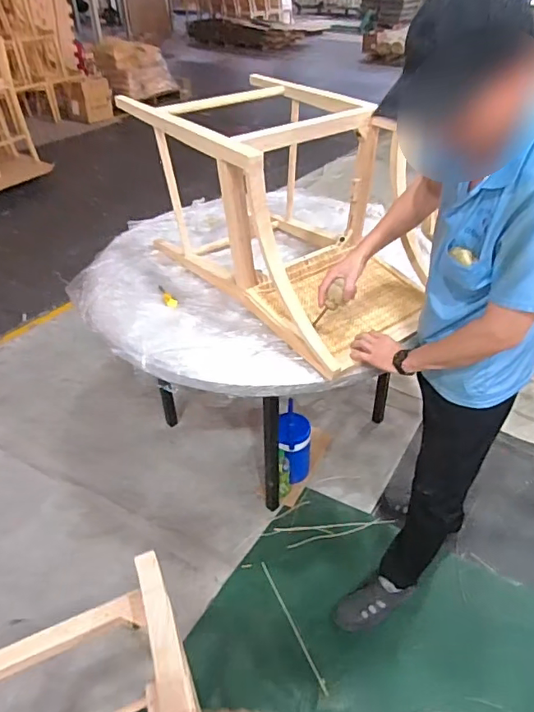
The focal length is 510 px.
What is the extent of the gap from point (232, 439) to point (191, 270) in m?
0.784

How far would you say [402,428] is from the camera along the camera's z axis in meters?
2.153

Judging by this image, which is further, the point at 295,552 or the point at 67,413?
the point at 67,413

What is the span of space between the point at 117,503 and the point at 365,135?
4.994 ft

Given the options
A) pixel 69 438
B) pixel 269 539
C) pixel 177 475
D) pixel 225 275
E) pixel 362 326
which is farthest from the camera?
pixel 69 438

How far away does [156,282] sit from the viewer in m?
1.599

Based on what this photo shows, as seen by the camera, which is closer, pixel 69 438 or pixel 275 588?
pixel 275 588

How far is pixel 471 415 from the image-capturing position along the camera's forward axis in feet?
4.047

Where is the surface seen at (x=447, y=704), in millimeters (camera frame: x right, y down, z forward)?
(488, 942, 1370)

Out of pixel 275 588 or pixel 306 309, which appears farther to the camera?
pixel 275 588

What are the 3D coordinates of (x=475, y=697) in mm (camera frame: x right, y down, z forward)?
(578, 948, 1403)

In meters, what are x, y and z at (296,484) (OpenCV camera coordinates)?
(0.119, 0.507, 2.018)

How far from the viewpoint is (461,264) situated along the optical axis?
974mm

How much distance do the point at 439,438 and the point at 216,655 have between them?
90.9 centimetres

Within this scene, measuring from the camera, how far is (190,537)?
1.794m

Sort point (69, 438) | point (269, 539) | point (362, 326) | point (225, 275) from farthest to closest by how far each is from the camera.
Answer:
point (69, 438)
point (269, 539)
point (225, 275)
point (362, 326)

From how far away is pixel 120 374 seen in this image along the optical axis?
2609 millimetres

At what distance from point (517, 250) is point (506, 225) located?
0.049 m

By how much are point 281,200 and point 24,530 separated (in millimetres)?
1536

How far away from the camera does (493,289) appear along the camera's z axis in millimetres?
944

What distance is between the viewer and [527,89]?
0.795 metres

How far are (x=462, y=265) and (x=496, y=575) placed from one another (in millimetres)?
1191

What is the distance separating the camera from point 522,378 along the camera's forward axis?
1.138 m
